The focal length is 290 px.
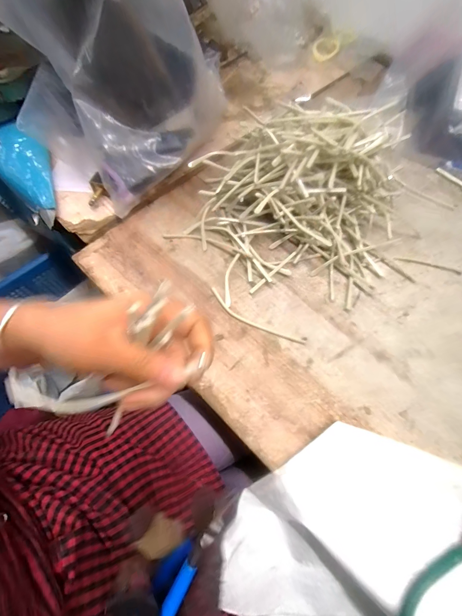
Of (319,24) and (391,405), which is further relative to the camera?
(319,24)

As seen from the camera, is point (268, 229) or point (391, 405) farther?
point (268, 229)

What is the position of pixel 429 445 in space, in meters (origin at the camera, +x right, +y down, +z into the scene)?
(0.212, 0.147, 0.306)

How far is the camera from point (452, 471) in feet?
0.919

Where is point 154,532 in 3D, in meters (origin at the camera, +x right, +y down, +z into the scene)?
(-0.066, 0.192, 0.245)

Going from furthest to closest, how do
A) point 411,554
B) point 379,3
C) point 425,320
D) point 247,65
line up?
point 379,3 → point 247,65 → point 425,320 → point 411,554

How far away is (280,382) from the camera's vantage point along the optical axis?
0.333 m

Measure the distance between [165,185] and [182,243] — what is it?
11.9cm

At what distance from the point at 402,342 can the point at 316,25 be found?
773 mm

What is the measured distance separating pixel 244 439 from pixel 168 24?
0.473 metres

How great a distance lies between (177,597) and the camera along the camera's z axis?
0.199m

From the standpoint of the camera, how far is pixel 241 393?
0.327 m

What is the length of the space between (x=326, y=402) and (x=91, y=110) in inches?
19.26

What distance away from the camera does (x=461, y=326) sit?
14.66 inches

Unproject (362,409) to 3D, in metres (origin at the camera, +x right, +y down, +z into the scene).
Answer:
(0.148, 0.114, 0.322)

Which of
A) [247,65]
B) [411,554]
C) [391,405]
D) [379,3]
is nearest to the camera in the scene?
[411,554]

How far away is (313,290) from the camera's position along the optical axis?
38.9cm

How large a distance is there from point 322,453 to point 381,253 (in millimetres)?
284

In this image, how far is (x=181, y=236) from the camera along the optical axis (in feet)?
1.386

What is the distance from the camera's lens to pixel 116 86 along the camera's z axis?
1.295 ft

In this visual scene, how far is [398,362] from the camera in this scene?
1.143 feet

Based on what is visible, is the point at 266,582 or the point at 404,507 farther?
the point at 266,582

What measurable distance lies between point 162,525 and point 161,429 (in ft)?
0.543
